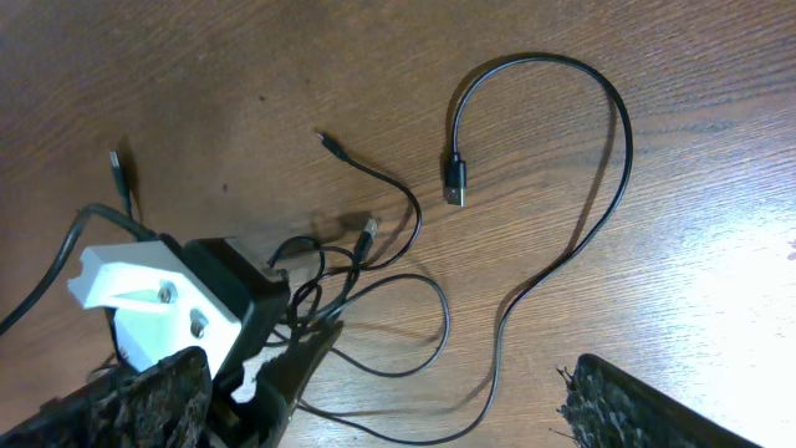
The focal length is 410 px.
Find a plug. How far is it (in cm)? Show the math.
Location: (454, 188)
Edge pixels: (455, 153), (455, 204)
Size in the image = 204 − 153 = 51 px
Real size ≈ 3.4 cm
Depth = focal length × real size ÷ size in the image = 410 × 3.4 ÷ 51 = 27.3 cm
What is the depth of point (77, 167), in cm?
36.3
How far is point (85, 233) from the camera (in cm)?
38.9
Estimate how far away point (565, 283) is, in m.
0.270
